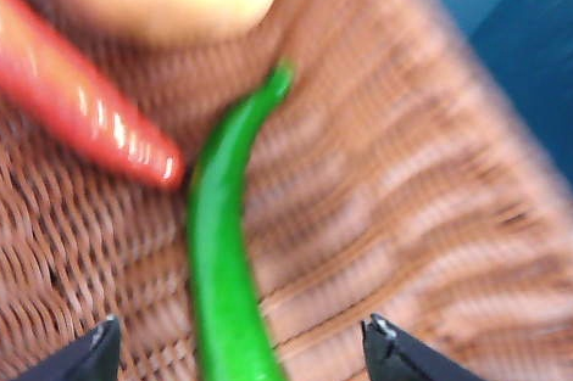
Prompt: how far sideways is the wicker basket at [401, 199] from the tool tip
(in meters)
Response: 0.061 meters right or so.

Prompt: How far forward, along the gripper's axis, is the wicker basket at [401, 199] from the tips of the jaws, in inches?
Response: It's 3.6 inches.

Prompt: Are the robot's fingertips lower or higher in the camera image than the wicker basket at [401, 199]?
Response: In the camera image, the robot's fingertips appear lower than the wicker basket at [401, 199].

